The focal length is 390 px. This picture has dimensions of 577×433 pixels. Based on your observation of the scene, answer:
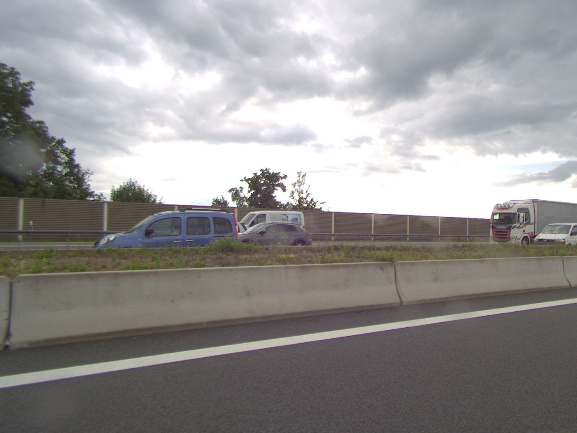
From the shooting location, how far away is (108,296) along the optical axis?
537 cm

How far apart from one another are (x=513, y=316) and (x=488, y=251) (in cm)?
488

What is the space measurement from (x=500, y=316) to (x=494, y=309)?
0.36m

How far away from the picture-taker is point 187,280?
19.2 feet

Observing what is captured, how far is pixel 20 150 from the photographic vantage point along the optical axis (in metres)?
32.2

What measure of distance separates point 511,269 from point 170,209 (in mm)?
27605

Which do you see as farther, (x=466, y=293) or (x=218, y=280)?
(x=466, y=293)

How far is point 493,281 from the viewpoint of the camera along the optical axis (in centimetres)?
880

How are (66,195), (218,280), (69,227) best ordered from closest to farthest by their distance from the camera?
(218,280) → (69,227) → (66,195)

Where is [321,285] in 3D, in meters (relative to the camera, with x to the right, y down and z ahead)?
(0.60, 1.16, 6.84)

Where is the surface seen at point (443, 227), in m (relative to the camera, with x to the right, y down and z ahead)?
(18.74, 1.22, 45.95)

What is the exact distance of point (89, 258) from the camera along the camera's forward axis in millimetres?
7476

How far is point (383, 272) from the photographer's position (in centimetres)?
747

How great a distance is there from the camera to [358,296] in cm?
702

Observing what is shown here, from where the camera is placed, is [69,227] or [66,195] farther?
[66,195]

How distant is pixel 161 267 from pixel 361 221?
36.3m

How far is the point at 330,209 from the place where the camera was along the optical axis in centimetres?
3911

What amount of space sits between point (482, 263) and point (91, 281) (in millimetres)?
7881

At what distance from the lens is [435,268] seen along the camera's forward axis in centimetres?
810

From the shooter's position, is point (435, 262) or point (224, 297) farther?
point (435, 262)

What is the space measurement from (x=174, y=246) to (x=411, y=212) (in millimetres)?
37950

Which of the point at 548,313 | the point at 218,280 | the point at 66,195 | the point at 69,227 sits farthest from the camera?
the point at 66,195

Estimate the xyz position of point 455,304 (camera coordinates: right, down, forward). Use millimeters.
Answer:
(3165, 1597, 7161)
